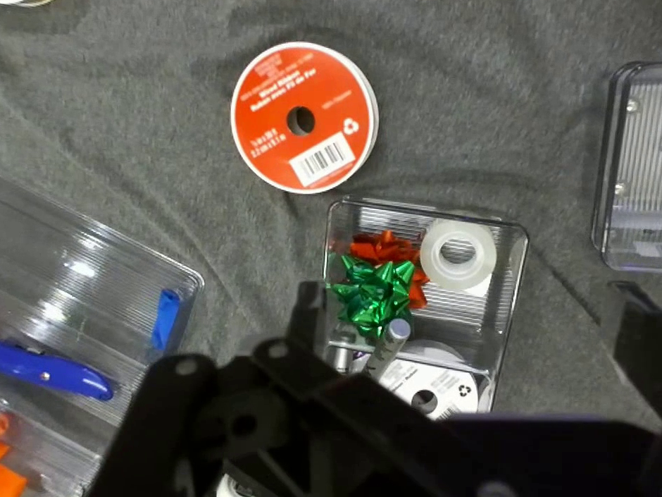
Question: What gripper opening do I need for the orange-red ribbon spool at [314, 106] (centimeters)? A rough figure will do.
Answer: 10 cm

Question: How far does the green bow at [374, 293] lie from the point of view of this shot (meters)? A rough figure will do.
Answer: The depth is 0.36 m.

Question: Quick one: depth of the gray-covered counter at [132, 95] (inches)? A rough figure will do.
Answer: 16 in or so.

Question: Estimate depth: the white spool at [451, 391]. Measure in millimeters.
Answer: Its depth is about 380 mm.

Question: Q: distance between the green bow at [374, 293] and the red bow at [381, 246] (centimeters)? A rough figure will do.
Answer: Estimated: 4 cm.

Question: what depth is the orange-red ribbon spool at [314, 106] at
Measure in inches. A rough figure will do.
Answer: Maybe 14 in.

